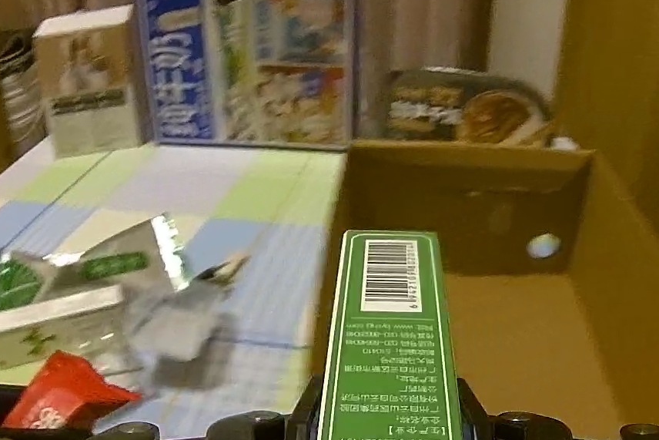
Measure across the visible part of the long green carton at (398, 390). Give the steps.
Real span ≈ 2.7 cm
Opposite edges: (322, 390), (459, 390)
Span in the image = 459 − 322 = 137 px
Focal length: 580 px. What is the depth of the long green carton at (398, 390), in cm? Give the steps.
Distance from the camera = focal length × real span / span in the image = 580 × 2.7 / 137 = 11.4 cm
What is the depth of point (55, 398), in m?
0.198
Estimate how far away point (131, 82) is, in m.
0.687
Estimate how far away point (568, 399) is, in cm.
40.6
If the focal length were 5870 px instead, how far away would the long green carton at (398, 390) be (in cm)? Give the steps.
Distance from the camera = focal length × real span / span in the image = 5870 × 2.7 / 137 = 115.7 cm
